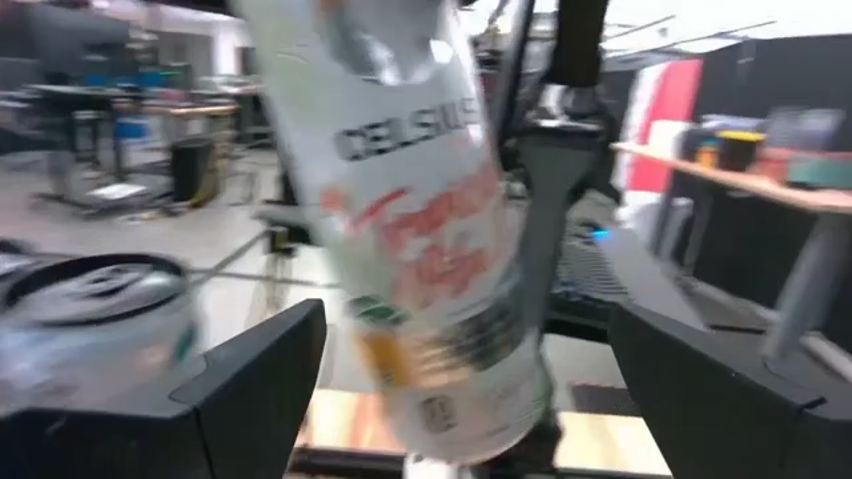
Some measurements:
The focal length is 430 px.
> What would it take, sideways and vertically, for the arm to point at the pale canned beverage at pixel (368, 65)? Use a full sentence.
To point right at the pale canned beverage at pixel (368, 65), I need to shift 2.5 centimetres to the left and 6.0 centimetres up.
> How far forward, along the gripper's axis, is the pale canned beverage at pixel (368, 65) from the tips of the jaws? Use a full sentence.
Only counting the approach direction, the pale canned beverage at pixel (368, 65) is forward of the fingertip plane by 1.2 centimetres.
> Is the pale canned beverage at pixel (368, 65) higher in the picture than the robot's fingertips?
Yes.
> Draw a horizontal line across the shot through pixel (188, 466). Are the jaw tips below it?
No.
